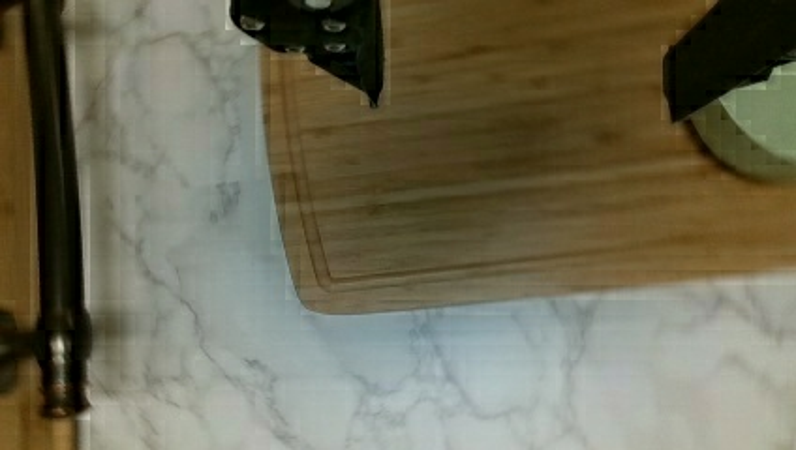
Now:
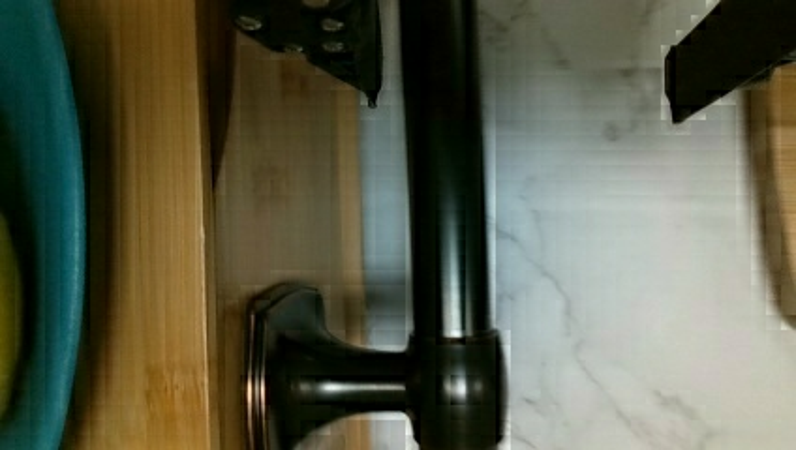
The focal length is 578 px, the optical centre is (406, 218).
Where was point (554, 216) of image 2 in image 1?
[185, 268]
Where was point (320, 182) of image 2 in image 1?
[24, 258]
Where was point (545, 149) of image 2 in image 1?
[178, 231]
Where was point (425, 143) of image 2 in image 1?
[46, 225]
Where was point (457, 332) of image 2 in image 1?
[59, 311]
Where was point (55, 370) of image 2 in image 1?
out of view
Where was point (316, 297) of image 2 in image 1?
[9, 314]
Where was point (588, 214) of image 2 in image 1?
[203, 264]
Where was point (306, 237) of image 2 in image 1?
[8, 285]
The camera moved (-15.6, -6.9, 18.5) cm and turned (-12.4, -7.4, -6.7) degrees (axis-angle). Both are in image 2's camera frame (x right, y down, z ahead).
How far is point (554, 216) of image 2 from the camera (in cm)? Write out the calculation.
Match in image 1: (185, 268)
Lens distortion: small
Corrected for the turn = (185, 268) rotated by (12.4, 7.4, 6.7) degrees = (269, 122)
Parallax in x = 269 - 554 = -285 px
Pixels from centre = 269 - 406 = -137 px
Depth = (focal length * move right - pixels from centre * move ahead) / parallax = (578 * (-15.6) - (-137) * 18.5) / (-285) = (-9016.8 - (-2534.5)) / (-285) = -6482.3 / (-285) = 22.7 cm
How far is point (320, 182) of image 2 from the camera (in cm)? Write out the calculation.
Match in image 1: (24, 258)
Lens distortion: small
Corrected for the turn = (24, 258) rotated by (12.4, 7.4, 6.7) degrees = (124, 96)
Parallax in x = 124 - 320 = -196 px
Pixels from centre = 124 - 406 = -282 px
Depth = (focal length * move right - pixels from centre * move ahead) / parallax = (578 * (-15.6) - (-282) * 18.5) / (-196) = (-9016.8 - (-5217)) / (-196) = -3799.8 / (-196) = 19.4 cm
